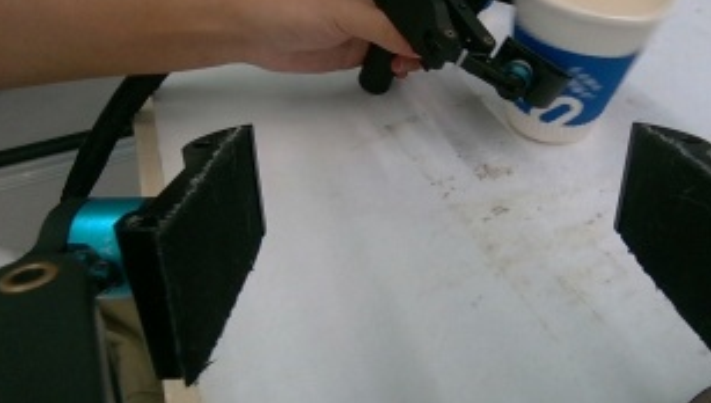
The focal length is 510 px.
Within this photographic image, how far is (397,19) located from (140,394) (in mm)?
240

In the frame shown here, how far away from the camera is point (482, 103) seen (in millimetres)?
334

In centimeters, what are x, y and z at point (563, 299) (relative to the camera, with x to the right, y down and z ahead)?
(9.4, 4.5, 22.1)

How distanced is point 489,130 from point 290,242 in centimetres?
14.3

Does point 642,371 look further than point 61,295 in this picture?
Yes

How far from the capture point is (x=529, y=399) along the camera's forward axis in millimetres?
193

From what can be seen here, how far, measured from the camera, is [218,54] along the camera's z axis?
1.028 ft

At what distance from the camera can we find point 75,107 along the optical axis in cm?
171.6

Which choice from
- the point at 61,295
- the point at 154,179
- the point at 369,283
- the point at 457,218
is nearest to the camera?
the point at 61,295

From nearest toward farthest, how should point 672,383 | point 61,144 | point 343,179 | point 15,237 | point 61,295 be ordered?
point 61,295 < point 672,383 < point 343,179 < point 15,237 < point 61,144

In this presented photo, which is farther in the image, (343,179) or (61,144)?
(61,144)

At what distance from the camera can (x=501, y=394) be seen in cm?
19.5

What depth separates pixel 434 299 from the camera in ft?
0.756

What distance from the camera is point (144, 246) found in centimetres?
7.3

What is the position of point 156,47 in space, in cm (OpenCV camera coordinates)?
(-11.7, -9.1, 30.5)

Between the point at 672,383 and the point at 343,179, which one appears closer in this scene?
the point at 672,383

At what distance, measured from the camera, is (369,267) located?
9.78 inches

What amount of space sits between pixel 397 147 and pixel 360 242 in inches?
3.06

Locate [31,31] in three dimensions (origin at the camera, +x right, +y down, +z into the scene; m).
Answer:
(-0.179, -0.095, 0.292)

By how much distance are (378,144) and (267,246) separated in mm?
97

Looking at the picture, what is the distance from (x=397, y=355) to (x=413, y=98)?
193mm

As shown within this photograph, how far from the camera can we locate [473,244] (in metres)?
0.250

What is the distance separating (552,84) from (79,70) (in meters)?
0.275
